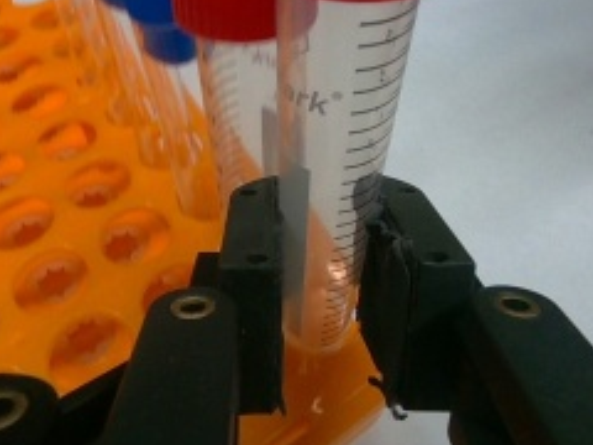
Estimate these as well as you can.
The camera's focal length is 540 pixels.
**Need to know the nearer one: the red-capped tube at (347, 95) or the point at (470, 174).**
The red-capped tube at (347, 95).

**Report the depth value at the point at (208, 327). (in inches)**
2.7 in.

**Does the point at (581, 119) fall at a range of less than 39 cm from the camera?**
Yes.

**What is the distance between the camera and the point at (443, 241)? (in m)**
0.082 m.

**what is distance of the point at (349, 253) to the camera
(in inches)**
3.4 in.

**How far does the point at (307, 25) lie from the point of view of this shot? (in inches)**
2.2 in.

